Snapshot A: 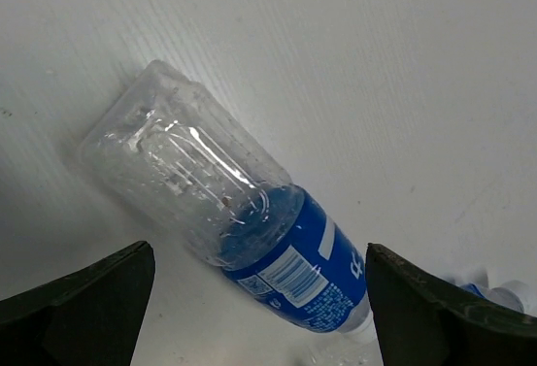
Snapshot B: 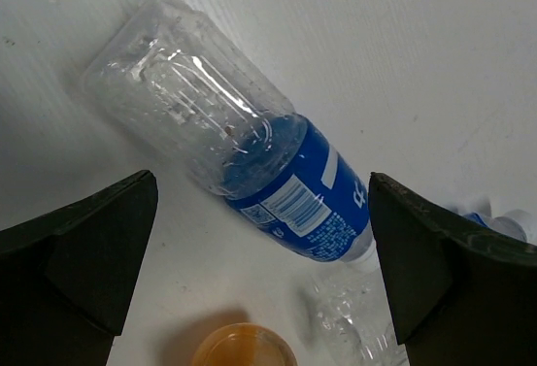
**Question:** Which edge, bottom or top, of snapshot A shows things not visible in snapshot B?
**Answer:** top

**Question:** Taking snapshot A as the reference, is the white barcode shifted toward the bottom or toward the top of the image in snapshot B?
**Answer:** toward the top

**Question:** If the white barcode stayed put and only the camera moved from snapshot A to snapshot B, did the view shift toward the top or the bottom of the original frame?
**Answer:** the bottom

